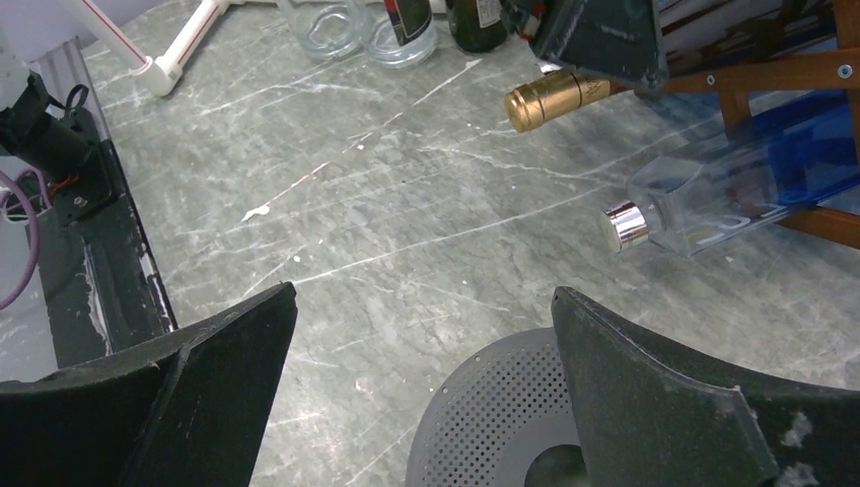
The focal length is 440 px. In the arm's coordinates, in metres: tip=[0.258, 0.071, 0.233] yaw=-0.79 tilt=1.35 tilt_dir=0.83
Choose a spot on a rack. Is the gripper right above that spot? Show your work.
Rack: at (822, 70)
Spot straight below the gripper: (477, 379)
Offset right in the image ≈ 0.214 m
Offset up in the image ≈ 0.152 m
Image right, in the arm's axes = (cos(yaw), sin(yaw)) = (cos(-0.79), sin(-0.79)) = (0.704, -0.710)
Image up, in the arm's axes = (-sin(yaw), cos(yaw)) = (0.710, 0.704)
Move = offset right * image right + offset up * image up = 0.214 * (0.704, -0.710) + 0.152 * (0.710, 0.704) = (0.259, -0.045) m
Target = tip + move = (0.258, 0.071) + (0.259, -0.045) = (0.517, 0.026) m
Distance to move = sqrt(0.259^2 + (-0.045)^2) = 0.263 m
Lined up (within 0.02 m)? 0.263 >= 0.02, so no
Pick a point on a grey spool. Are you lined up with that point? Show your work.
Grey spool: at (497, 418)
Spot straight below the gripper: (477, 379)
Offset right in the image ≈ 0.011 m
Offset up in the image ≈ -0.024 m
Image right, in the arm's axes = (cos(yaw), sin(yaw)) = (cos(-0.79), sin(-0.79)) = (0.704, -0.710)
Image up, in the arm's axes = (-sin(yaw), cos(yaw)) = (0.710, 0.704)
Move = offset right * image right + offset up * image up = 0.011 * (0.704, -0.710) + (-0.024) * (0.710, 0.704) = (-0.009, -0.025) m
Target = tip + move = (0.258, 0.071) + (-0.009, -0.025) = (0.249, 0.046) m
Distance to move = sqrt((-0.009)^2 + (-0.025)^2) = 0.027 m
Lined up (within 0.02 m)? 0.027 >= 0.02, so no
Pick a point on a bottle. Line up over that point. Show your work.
Bottle: at (735, 182)
Spot straight below the gripper: (477, 379)
Offset right in the image ≈ 0.178 m
Offset up in the image ≈ 0.115 m
Image right, in the arm's axes = (cos(yaw), sin(yaw)) = (cos(-0.79), sin(-0.79)) = (0.704, -0.710)
Image up, in the arm's axes = (-sin(yaw), cos(yaw)) = (0.710, 0.704)
Move = offset right * image right + offset up * image up = 0.178 * (0.704, -0.710) + 0.115 * (0.710, 0.704) = (0.207, -0.045) m
Target = tip + move = (0.258, 0.071) + (0.207, -0.045) = (0.465, 0.026) m
Distance to move = sqrt(0.207^2 + (-0.045)^2) = 0.212 m
Lined up to begin with (within 0.02 m)? 0.212 >= 0.02, so no
